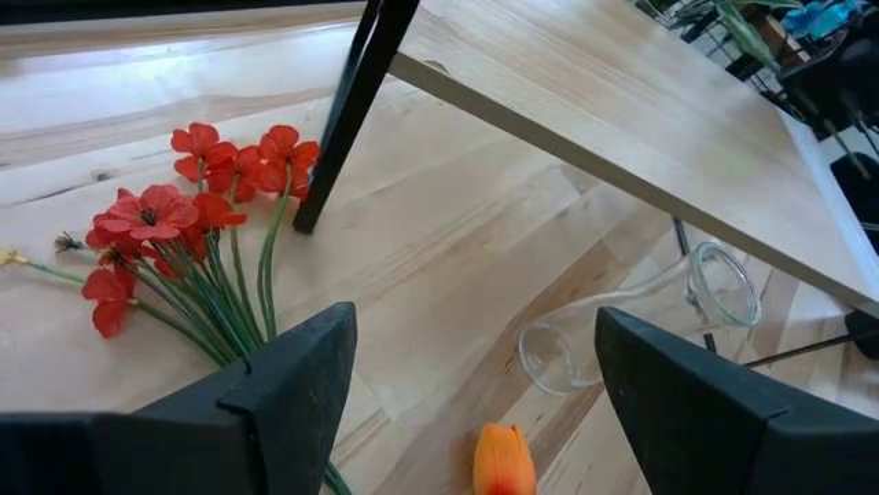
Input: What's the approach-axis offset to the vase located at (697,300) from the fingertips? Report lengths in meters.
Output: 0.120 m
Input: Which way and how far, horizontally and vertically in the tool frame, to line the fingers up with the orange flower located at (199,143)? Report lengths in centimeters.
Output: 15.4 cm to the left, then 2.6 cm up
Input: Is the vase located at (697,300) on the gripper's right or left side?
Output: Right
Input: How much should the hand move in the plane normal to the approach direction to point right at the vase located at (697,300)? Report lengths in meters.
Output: 0.127 m to the right, then 0.051 m down
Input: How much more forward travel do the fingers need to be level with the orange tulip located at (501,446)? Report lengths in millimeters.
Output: 104 mm
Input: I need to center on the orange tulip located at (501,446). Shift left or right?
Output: Right
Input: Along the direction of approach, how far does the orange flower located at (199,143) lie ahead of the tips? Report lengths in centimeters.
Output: 16.9 cm
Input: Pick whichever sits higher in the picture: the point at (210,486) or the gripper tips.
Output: The gripper tips
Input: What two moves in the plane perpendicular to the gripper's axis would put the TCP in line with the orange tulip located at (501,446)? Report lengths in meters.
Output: 0.023 m to the right, then 0.136 m down
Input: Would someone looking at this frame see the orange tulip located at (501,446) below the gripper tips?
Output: Yes
